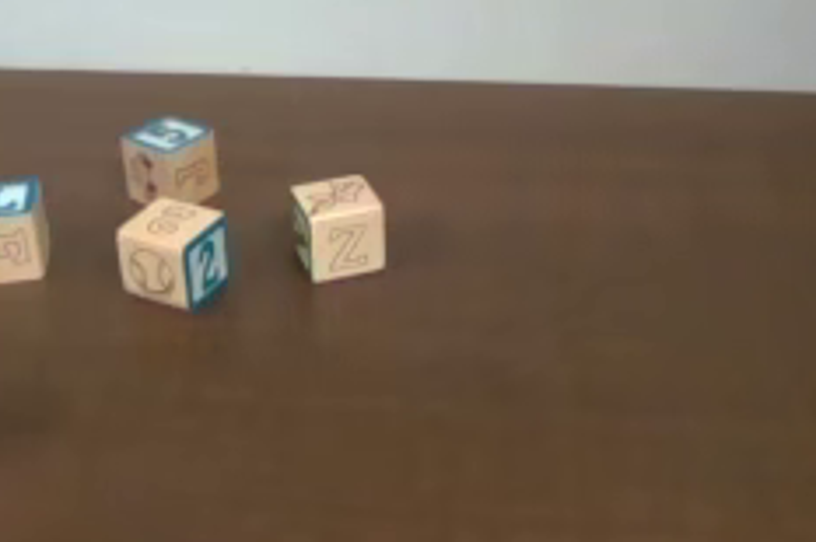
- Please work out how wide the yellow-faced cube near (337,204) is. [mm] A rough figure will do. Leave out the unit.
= 36
